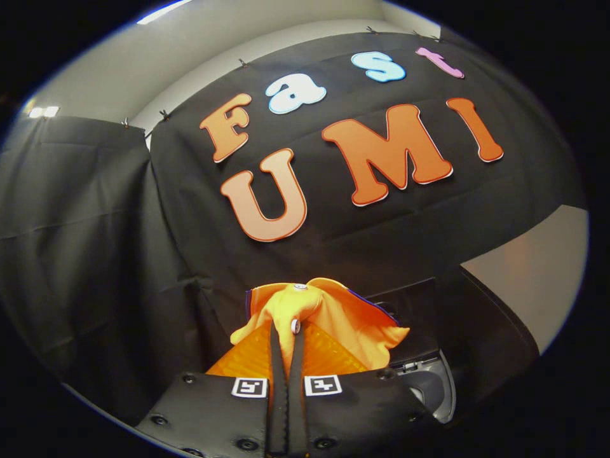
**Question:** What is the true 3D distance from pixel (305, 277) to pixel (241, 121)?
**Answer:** The real-world distance between pixel (305, 277) and pixel (241, 121) is approximately 759 mm.

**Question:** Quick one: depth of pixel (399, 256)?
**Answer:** The camera is separated from pixel (399, 256) by 607 mm.

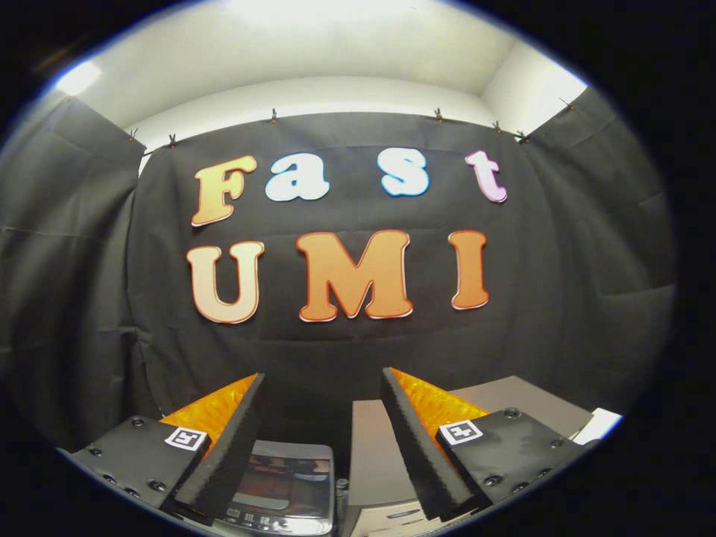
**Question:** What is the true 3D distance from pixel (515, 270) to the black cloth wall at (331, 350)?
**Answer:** The real-world distance between pixel (515, 270) and the black cloth wall at (331, 350) is approximately 802 mm.

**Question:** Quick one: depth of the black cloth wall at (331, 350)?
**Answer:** The camera is separated from the black cloth wall at (331, 350) by 726 mm.

